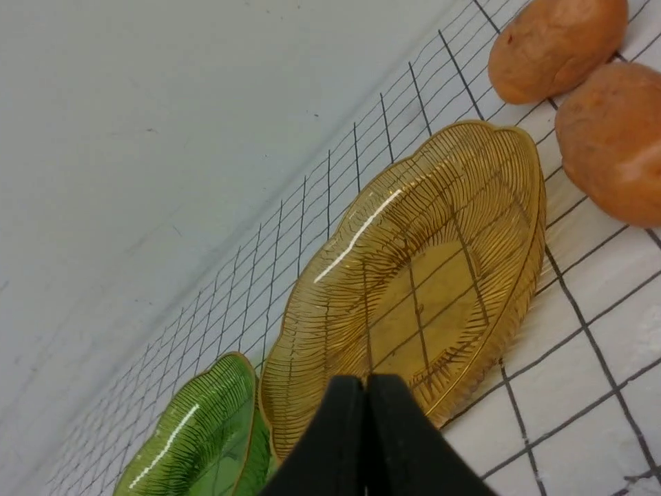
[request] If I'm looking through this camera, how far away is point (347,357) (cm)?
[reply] About 45.6 centimetres from the camera.
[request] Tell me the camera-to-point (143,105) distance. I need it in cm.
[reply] Estimated at 77.6 centimetres.
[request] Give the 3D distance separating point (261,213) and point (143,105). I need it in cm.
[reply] Close to 20.6 centimetres.
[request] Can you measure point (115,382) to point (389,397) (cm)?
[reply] Roughly 99.4 centimetres.
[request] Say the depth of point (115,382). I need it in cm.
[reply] Point (115,382) sits about 101.2 centimetres away.
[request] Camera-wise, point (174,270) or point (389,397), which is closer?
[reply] Point (389,397), it seems.
